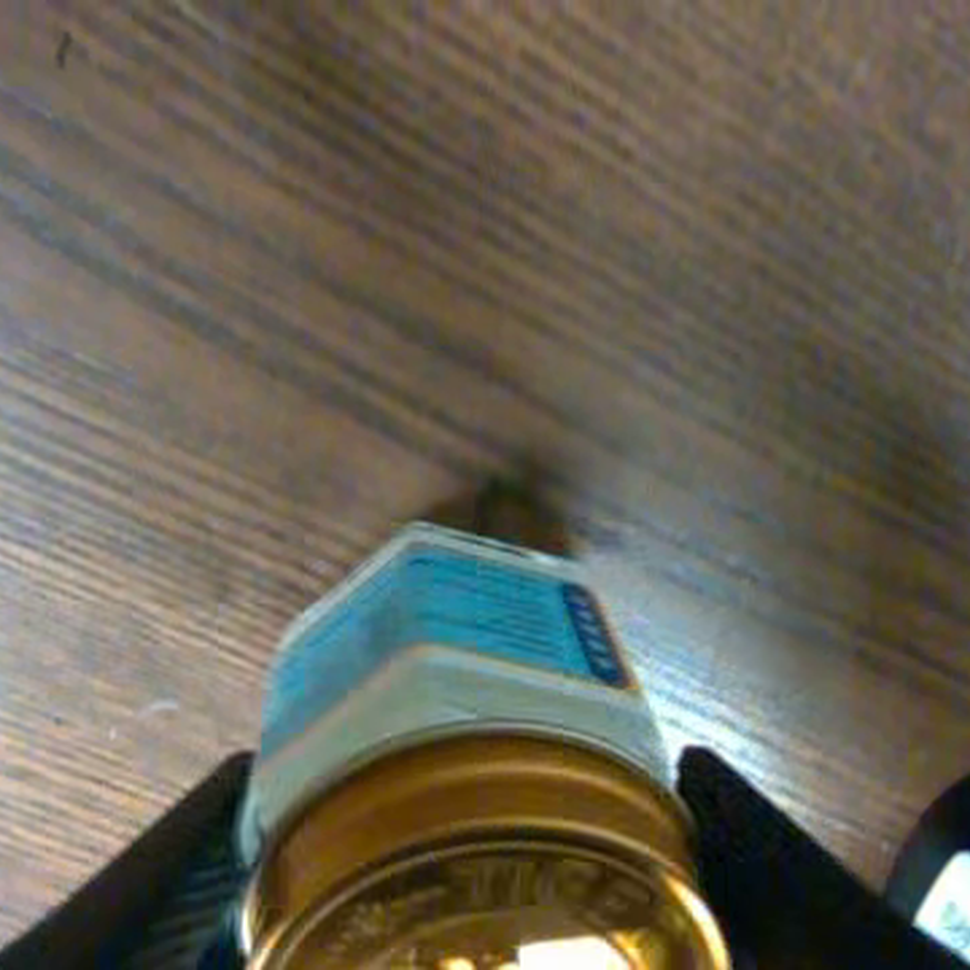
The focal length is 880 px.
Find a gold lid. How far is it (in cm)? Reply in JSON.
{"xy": [486, 858], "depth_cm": 6.3}
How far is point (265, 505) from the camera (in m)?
0.108
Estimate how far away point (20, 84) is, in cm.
9.0
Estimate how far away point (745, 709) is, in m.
0.123
